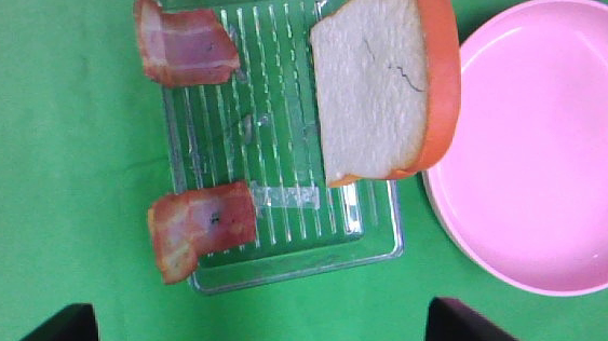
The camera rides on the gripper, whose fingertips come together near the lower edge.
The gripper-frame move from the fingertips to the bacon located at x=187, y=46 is four centimetres to the left, four centimetres up and twenty-six centimetres forward.
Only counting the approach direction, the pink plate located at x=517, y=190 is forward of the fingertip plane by twenty-seven centimetres.
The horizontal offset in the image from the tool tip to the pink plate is nineteen centimetres to the right.
